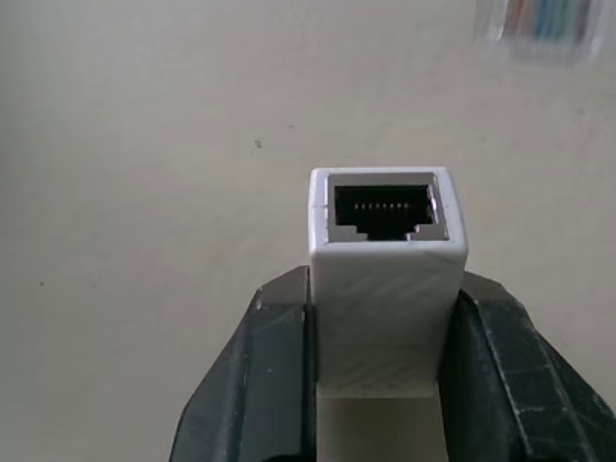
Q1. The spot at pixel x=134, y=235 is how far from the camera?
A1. 5 inches

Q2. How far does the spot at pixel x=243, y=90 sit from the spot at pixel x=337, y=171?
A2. 2 inches

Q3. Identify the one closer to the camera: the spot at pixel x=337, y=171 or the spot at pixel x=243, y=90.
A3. The spot at pixel x=337, y=171

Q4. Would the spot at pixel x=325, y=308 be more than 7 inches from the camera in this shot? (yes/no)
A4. No

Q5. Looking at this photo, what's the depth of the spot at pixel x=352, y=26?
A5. 6 inches

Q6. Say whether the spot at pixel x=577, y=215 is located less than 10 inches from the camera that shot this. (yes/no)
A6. Yes

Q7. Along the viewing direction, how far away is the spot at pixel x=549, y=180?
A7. 5 inches

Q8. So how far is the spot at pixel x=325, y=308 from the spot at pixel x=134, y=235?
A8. 2 inches

